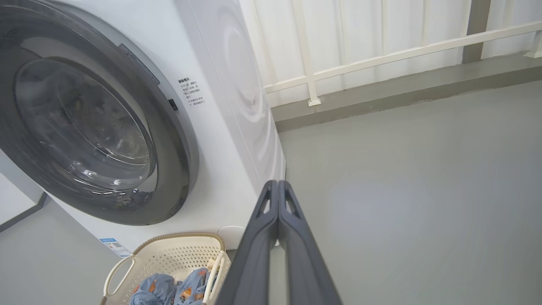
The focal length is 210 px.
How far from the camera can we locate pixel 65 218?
1053mm

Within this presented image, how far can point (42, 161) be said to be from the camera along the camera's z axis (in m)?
0.461

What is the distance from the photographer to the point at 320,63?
44.30 inches

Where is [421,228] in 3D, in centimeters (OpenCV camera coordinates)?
(36.9, 18.7, 50.9)

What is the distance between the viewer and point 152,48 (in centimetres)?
32.1

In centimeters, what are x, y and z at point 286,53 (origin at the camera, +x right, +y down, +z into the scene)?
(8.2, -52.3, 110.5)

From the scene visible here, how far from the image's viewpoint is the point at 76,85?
404mm

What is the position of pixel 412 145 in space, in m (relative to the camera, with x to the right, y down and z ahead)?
(0.525, -0.024, 0.775)

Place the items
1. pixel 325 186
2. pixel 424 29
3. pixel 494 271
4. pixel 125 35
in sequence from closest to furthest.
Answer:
pixel 125 35 → pixel 494 271 → pixel 325 186 → pixel 424 29

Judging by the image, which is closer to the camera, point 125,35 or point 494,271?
point 125,35

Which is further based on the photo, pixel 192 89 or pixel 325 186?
pixel 325 186

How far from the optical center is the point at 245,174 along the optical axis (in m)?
0.436

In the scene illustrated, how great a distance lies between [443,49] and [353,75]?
424 millimetres

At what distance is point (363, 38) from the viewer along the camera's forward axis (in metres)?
1.033

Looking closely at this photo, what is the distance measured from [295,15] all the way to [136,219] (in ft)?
3.379

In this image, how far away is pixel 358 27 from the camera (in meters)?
1.009

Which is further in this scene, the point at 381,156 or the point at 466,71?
the point at 466,71

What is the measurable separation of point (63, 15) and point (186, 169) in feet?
0.923

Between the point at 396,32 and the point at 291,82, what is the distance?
0.544 metres

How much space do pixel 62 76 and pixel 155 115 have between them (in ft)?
0.767

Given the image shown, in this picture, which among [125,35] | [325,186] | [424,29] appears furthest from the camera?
[424,29]

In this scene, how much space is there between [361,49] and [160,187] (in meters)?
1.111

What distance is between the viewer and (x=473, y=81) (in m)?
0.929
